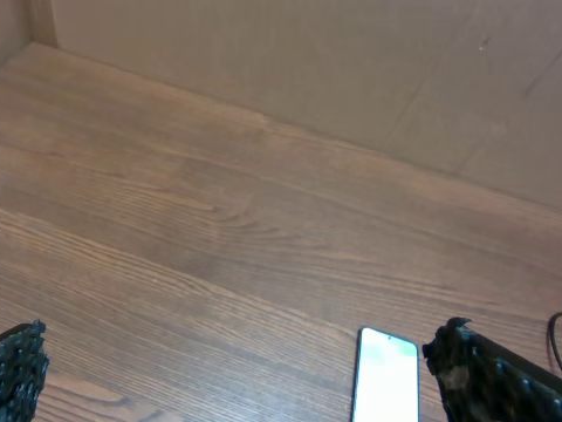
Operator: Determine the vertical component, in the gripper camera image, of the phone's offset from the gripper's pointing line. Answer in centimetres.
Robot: down: 31.7 cm
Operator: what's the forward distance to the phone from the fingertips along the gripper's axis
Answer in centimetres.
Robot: 23.8 cm
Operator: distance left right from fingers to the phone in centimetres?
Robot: right: 18.8 cm
